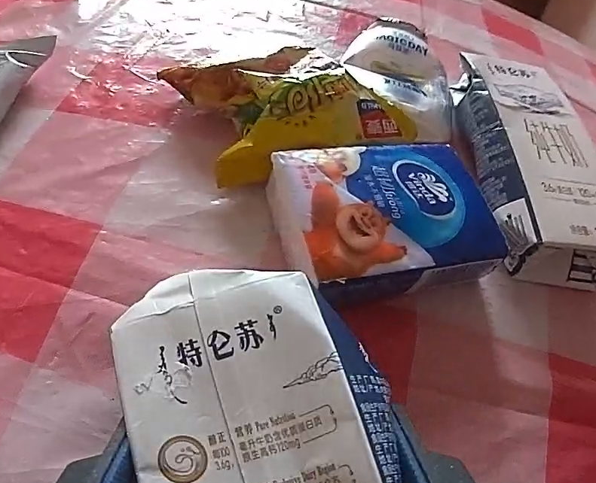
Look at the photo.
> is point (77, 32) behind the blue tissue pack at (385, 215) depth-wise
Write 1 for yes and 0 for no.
1
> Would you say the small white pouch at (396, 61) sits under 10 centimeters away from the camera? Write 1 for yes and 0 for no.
0
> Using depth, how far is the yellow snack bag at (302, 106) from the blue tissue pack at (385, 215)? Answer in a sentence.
distance from the yellow snack bag at (302, 106) to the blue tissue pack at (385, 215) is roughly 5.4 centimeters
